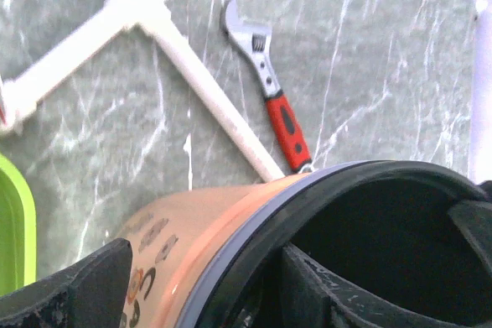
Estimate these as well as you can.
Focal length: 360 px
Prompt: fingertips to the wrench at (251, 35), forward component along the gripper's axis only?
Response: About 14.1 in.

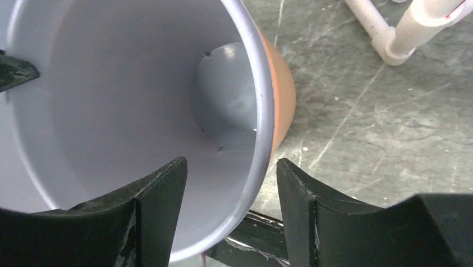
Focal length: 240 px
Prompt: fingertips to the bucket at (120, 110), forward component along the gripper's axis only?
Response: About 4.8 in.

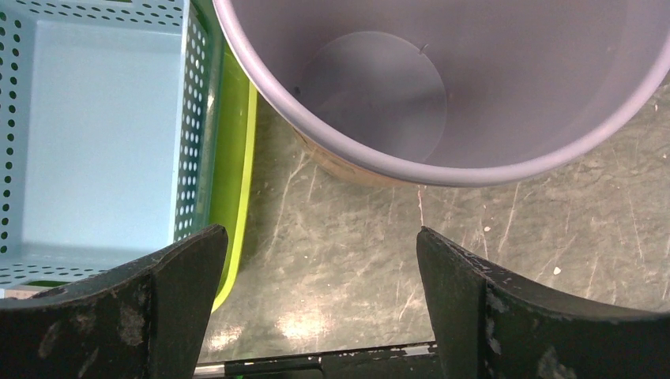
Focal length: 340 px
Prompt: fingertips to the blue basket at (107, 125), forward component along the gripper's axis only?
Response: About 8.4 in.

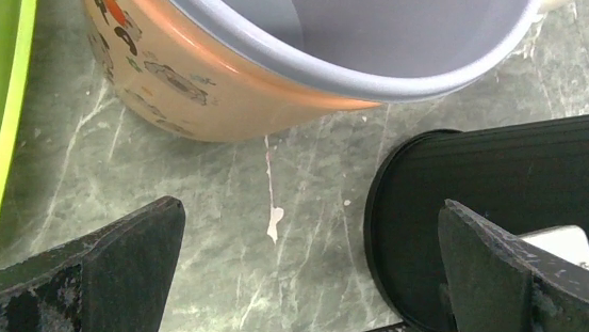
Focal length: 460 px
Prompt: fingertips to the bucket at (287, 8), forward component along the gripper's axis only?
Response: About 13.3 in.

